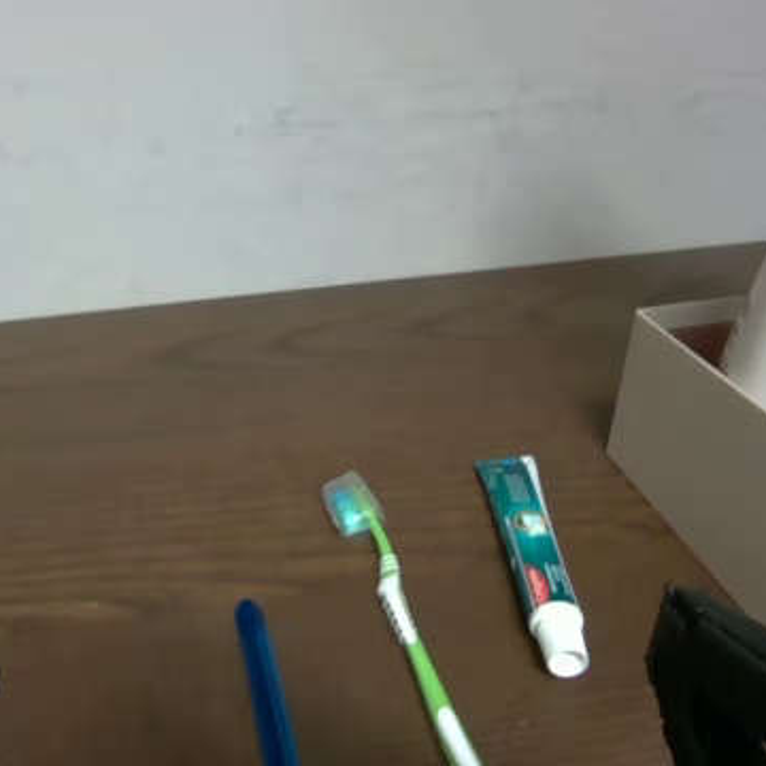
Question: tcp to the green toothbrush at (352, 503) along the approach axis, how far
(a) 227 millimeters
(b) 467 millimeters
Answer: (a)

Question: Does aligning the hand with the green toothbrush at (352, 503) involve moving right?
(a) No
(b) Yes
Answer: (b)

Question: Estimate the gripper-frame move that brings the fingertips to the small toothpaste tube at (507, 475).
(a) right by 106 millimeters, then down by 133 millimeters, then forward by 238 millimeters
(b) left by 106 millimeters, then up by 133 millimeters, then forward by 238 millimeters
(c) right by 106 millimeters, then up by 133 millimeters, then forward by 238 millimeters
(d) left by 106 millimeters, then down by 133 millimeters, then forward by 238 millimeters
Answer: (a)

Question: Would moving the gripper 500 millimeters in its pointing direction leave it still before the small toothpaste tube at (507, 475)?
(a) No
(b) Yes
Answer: (a)

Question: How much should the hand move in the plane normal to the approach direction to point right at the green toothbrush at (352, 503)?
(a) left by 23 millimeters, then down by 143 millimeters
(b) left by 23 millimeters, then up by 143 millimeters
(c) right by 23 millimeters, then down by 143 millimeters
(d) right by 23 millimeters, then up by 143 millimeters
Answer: (c)

